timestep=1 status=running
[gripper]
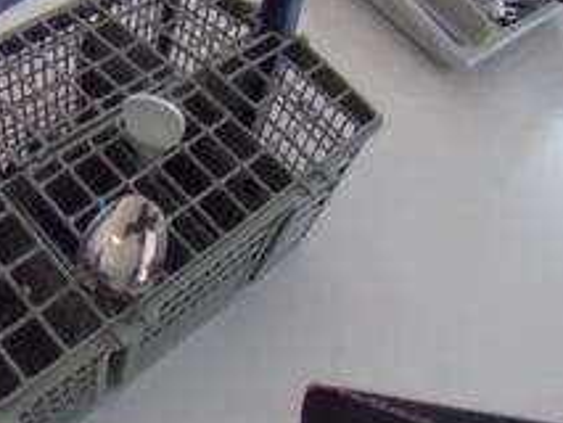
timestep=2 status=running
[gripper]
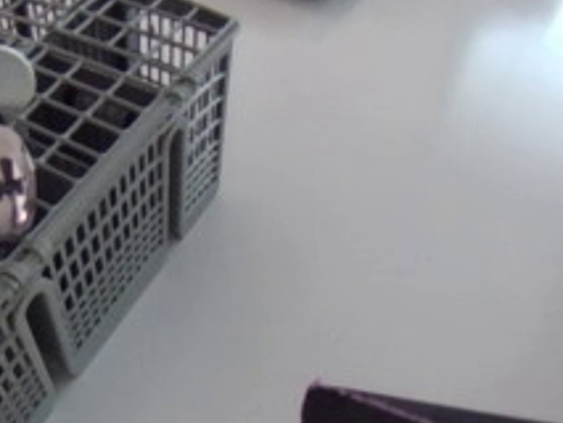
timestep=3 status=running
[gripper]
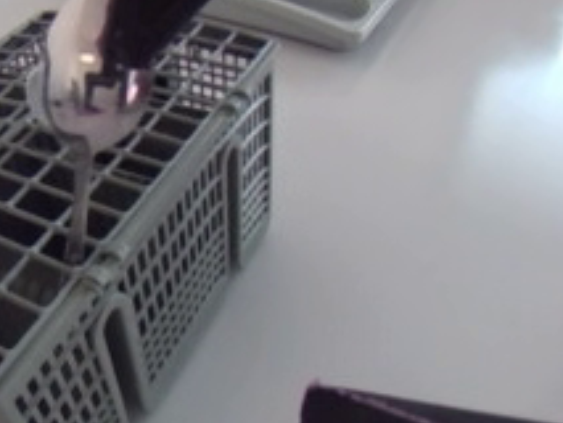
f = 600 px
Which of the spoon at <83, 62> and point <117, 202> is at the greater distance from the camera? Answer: point <117, 202>
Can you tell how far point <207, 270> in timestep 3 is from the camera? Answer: 278 mm
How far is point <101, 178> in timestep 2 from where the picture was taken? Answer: 204 mm
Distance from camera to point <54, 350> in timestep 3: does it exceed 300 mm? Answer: no
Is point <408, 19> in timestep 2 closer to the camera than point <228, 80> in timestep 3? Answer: no
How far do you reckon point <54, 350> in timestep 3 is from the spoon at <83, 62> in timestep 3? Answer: 92 mm
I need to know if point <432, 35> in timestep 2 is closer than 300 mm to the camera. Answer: no
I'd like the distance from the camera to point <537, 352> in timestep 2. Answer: 328 mm
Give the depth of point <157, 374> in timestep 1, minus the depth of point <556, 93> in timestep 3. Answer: -209 mm
